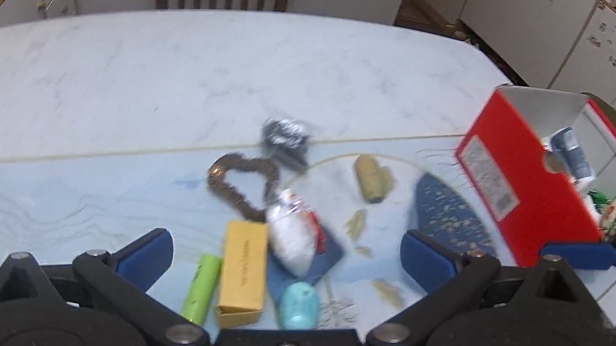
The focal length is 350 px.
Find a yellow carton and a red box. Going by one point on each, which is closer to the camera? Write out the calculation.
Yellow carton: at (245, 249), depth ≈ 24.6 cm
Red box: at (533, 204), depth ≈ 29.2 cm
Comparison: 24.6 < 29.2
Closer: yellow carton
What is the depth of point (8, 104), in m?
0.331
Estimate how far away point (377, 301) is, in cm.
26.6
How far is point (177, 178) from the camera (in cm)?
31.5
